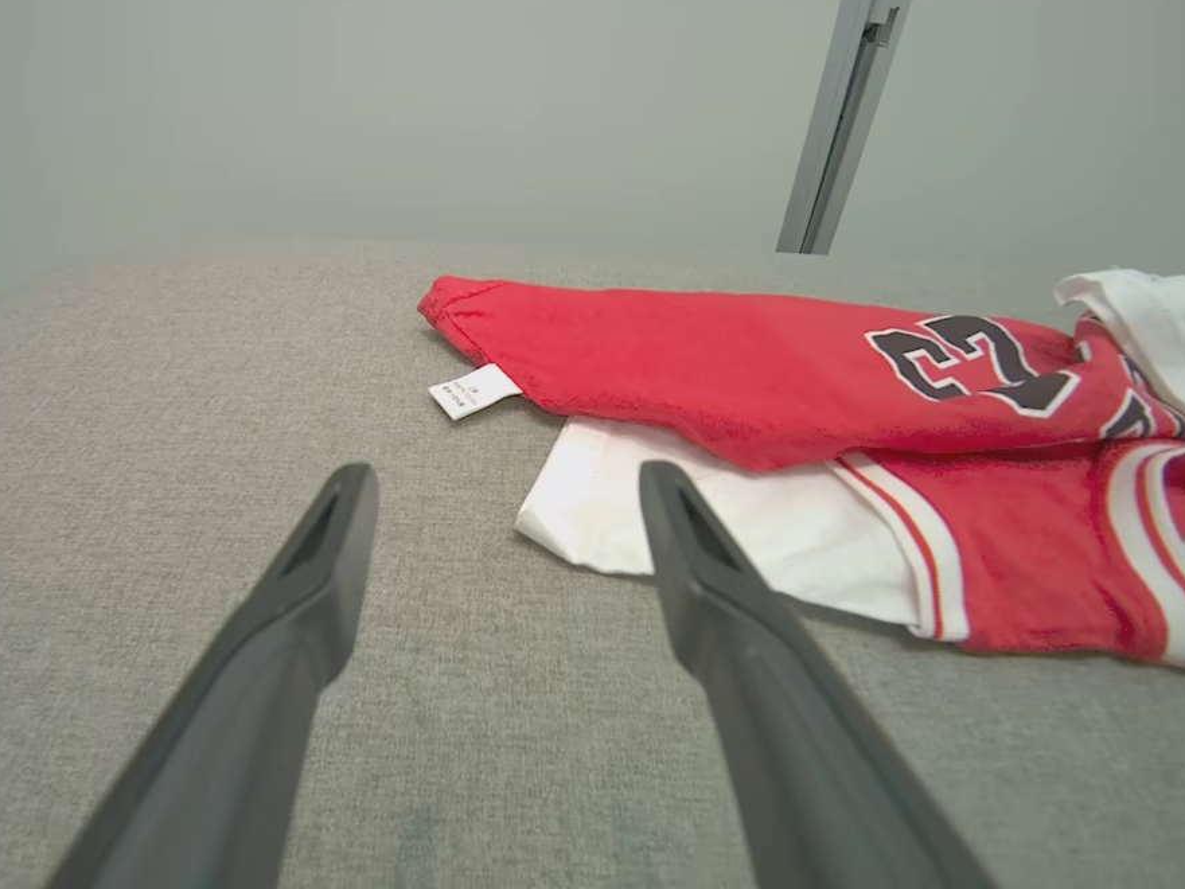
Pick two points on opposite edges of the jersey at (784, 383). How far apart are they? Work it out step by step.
Actual span ≈ 25.6 cm
Opposite edges: (500, 368), (1165, 405)
Apparent span = √((1165 - 500)² + (405 - 368)²) = 666 px
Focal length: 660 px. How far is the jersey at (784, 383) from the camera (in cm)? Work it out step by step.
Distance = focal length × actual span / apparent span = 660 × 25.6 / 666 = 25.4 cm
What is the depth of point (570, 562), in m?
0.210
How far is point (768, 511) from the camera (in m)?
0.223
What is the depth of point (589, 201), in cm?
71.8
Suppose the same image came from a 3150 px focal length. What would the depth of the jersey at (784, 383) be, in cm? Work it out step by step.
Distance = focal length × actual span / apparent span = 3150 × 25.6 / 666 = 121.1 cm
